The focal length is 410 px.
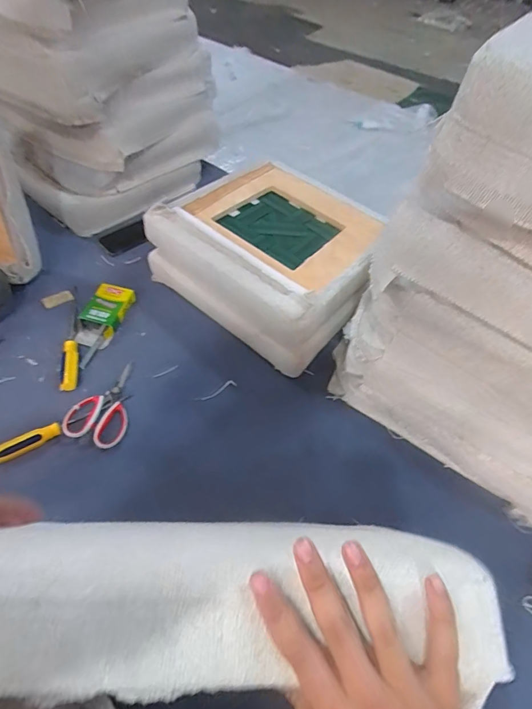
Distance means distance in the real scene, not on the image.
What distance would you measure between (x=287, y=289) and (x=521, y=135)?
495 mm

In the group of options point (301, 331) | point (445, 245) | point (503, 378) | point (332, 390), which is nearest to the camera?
point (445, 245)

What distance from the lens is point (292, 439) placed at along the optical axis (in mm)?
752

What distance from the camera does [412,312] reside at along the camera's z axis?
0.552m

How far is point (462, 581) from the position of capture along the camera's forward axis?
291 mm

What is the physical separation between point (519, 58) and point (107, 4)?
3.109ft

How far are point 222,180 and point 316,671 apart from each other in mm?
1031

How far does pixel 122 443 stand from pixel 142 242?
57.8 centimetres

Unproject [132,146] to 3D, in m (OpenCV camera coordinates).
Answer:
(-0.347, -0.542, 1.073)

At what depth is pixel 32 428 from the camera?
2.516 feet

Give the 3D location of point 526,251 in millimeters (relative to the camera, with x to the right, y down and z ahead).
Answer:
(265, -105, 420)

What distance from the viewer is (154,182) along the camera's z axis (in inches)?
46.09

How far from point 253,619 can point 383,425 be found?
2.027 ft

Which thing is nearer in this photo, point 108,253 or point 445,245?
point 445,245

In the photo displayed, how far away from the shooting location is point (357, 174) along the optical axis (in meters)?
1.776

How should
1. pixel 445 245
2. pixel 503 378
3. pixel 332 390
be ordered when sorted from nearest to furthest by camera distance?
pixel 445 245 < pixel 503 378 < pixel 332 390

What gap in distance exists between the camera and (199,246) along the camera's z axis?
852 millimetres

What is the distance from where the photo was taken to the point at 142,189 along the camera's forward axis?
115.3cm

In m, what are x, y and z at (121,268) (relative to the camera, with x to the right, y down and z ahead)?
(-0.371, -0.222, 1.056)

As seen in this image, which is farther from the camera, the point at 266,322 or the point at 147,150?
the point at 147,150

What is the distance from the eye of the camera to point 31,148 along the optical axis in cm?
110.4

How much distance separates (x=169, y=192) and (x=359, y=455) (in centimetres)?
92.7

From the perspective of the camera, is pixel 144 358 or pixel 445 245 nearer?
pixel 445 245
